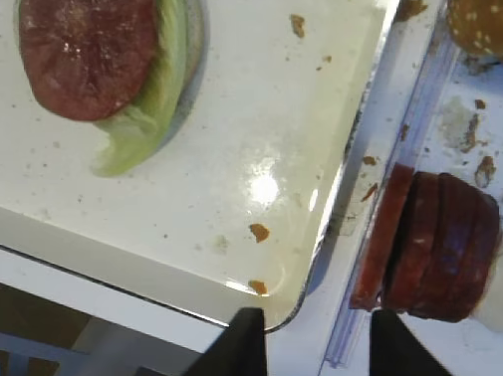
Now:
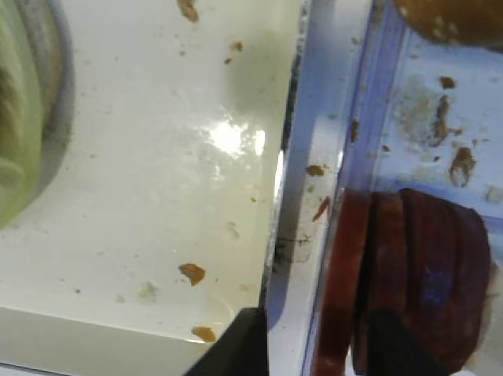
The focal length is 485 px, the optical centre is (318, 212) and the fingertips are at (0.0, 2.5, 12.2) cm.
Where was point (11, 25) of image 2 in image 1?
[178, 19]
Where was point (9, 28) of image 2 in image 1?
[176, 21]
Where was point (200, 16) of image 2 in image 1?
[305, 34]
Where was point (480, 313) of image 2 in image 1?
[488, 268]
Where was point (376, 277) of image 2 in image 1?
[413, 219]
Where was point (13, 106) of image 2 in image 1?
[165, 77]
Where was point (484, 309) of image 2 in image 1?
[491, 265]
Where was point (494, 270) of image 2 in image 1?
[502, 235]
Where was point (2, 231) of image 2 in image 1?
[120, 177]
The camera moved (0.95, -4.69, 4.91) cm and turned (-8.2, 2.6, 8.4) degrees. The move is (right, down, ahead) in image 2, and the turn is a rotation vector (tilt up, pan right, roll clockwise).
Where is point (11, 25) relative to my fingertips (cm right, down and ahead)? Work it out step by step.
Match in image 1: (178, 19)
Lens distortion: small
With the camera's turn undone = (178, 19) rotated by (8.2, -2.6, -8.4) degrees = (109, -44)
Disparity in x = 109 - 11 = 98 px
Pixels from centre = 109 - 318 = -209 px
Depth = (focal length * move right - pixels from centre * move ahead) / disparity = (485 * 0.95 - (-209) * 4.91) / 98 = (460.75 - (-1026.19)) / 98 = 1486.94 / 98 = 15.2 cm
Right of the camera = (x - centre x) * depth / focal length = (11 - 318) * 15.2 / 485 = -9.6 cm
Down from the camera = (y - centre y) * depth / focal length = (25 - 212) * 15.2 / 485 = -5.9 cm
Offset = (right, down, depth) - fingertips = (-9.6, -5.9, 15.2) - (0.0, 2.5, 12.2) = (-9.6, -8.4, 3.0) cm
Between the fingers? no
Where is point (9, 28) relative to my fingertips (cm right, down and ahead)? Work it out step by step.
Match in image 1: (176, 21)
Lens distortion: small
With the camera's turn undone = (176, 21) rotated by (8.2, -2.6, -8.4) degrees = (107, -41)
Disparity in x = 107 - 9 = 98 px
Pixels from centre = 107 - 318 = -211 px
Depth = (focal length * move right - pixels from centre * move ahead) / disparity = (485 * 0.95 - (-211) * 4.91) / 98 = (460.75 - (-1036.01)) / 98 = 1496.76 / 98 = 15.3 cm
Right of the camera = (x - centre x) * depth / focal length = (9 - 318) * 15.3 / 485 = -9.7 cm
Down from the camera = (y - centre y) * depth / focal length = (28 - 212) * 15.3 / 485 = -5.8 cm
Offset = (right, down, depth) - fingertips = (-9.7, -5.8, 15.3) - (0.0, 2.5, 12.2) = (-9.7, -8.3, 3.1) cm
Between the fingers? no
